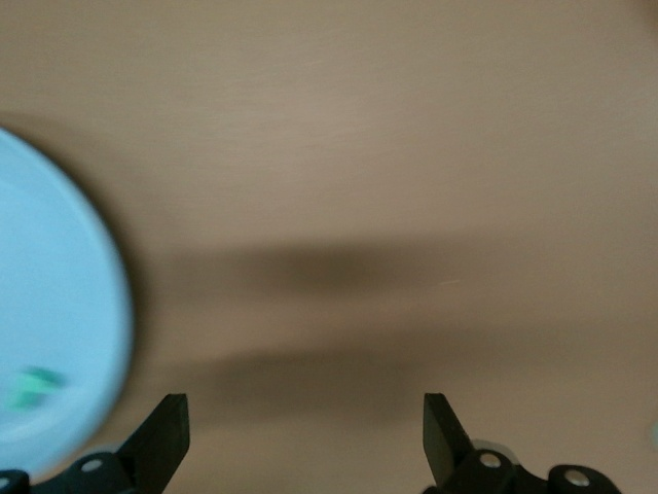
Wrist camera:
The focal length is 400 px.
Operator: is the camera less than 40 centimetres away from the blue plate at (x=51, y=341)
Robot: Yes
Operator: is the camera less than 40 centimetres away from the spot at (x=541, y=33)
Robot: Yes
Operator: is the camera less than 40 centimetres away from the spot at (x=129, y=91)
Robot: Yes
